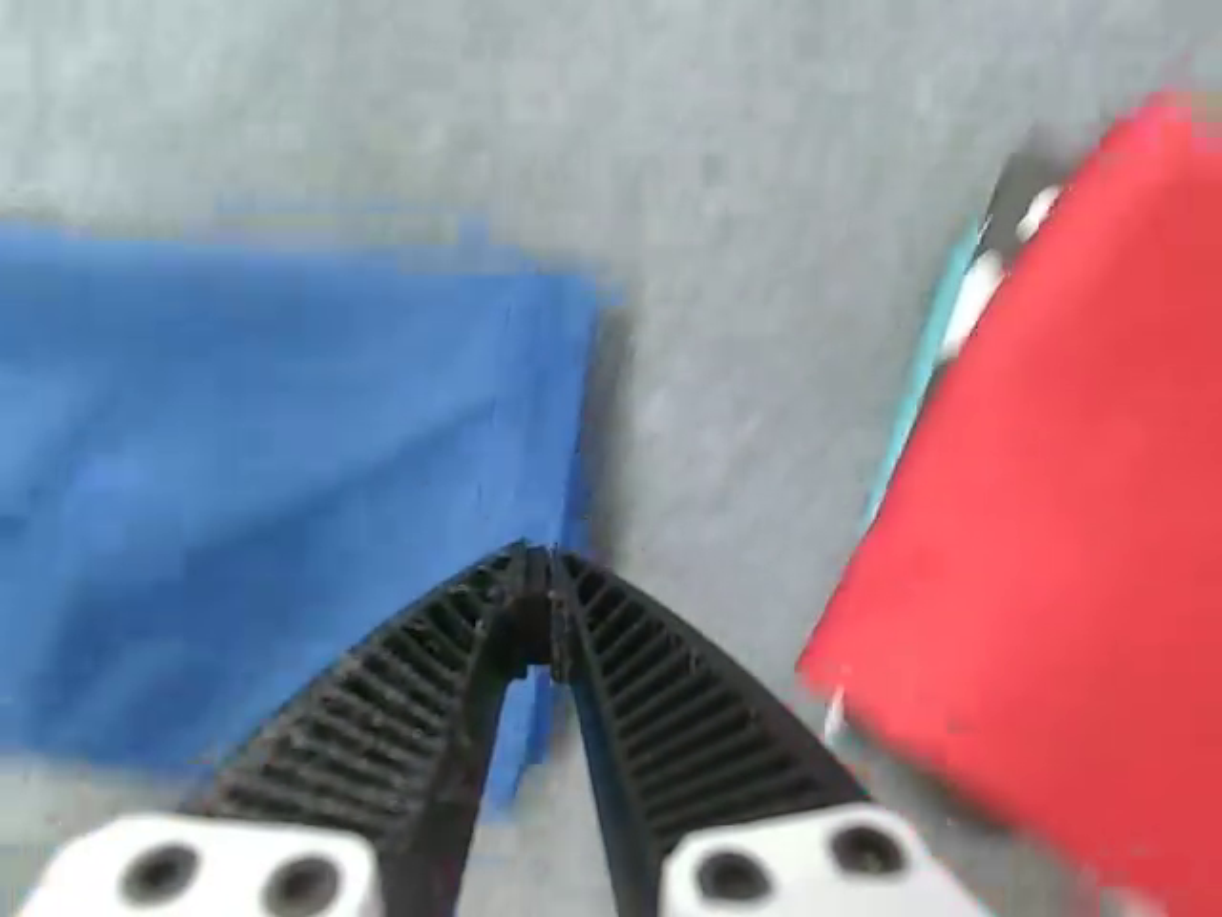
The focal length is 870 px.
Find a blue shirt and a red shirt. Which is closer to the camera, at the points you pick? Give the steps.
Blue shirt: pixel (270, 497), depth ≈ 24.5 cm
Red shirt: pixel (1070, 554), depth ≈ 17.1 cm
Comparison: 17.1 < 24.5
Closer to the camera: red shirt
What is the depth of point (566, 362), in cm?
23.4
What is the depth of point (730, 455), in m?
0.237
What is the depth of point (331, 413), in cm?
24.1
